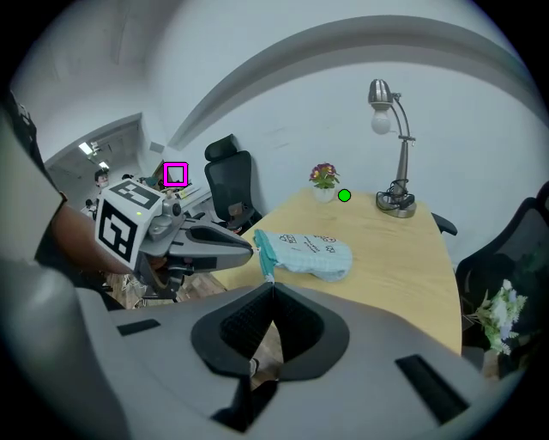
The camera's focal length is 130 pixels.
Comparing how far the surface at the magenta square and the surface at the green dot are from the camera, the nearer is the surface at the green dot.
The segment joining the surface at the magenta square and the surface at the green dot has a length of 222 centimeters.
